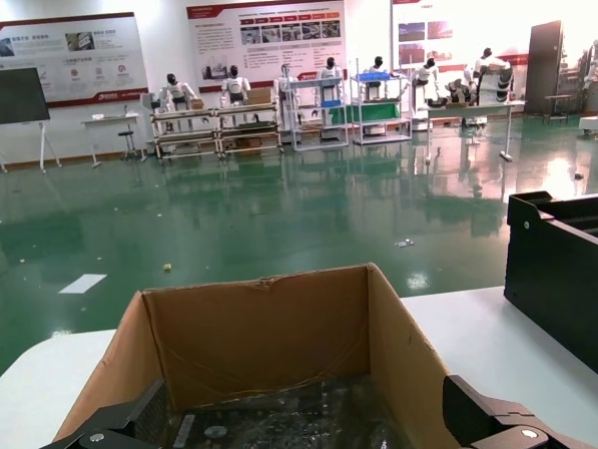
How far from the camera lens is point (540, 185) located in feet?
12.426

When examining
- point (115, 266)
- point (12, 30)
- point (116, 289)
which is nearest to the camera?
point (116, 289)

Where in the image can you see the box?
(263, 332)

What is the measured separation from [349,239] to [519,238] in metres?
2.539

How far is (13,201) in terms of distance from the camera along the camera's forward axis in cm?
486.6

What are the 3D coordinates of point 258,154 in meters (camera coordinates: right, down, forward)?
(-0.650, -1.129, 6.374)

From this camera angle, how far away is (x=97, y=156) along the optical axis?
6522 mm

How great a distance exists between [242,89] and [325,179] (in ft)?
9.461

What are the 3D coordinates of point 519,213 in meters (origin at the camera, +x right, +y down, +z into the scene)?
(0.303, -0.015, 0.541)

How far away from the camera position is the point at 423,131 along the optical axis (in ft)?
21.635

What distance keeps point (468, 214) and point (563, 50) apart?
4488mm

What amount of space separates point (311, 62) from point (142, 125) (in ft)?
9.985

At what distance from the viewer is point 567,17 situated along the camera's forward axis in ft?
19.760

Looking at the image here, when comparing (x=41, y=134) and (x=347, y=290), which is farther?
(x=41, y=134)

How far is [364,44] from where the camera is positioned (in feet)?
21.992

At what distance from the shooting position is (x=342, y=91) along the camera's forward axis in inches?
253.91

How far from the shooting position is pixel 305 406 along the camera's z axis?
405 mm

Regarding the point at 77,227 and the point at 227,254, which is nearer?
the point at 227,254
